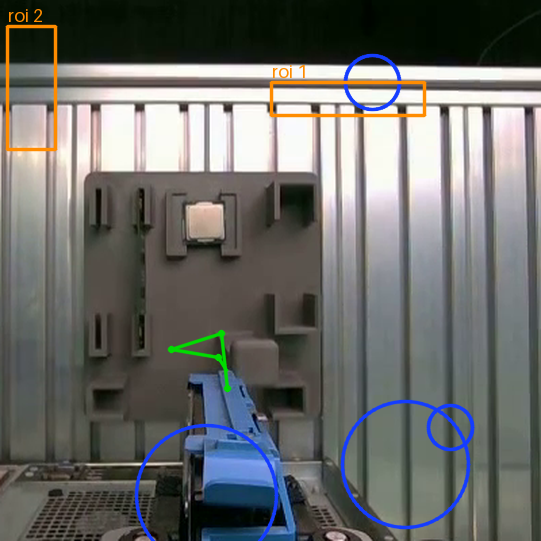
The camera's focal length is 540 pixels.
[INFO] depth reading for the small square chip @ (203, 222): 0.457m.
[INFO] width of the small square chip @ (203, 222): 0.032m.
